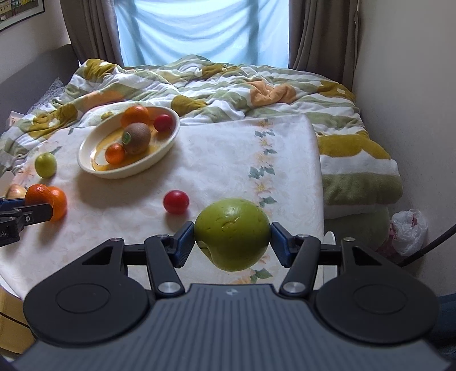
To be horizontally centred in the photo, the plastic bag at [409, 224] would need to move left.
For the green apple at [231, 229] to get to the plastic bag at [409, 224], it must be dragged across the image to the right.
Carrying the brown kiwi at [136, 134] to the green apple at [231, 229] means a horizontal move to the right in the frame.
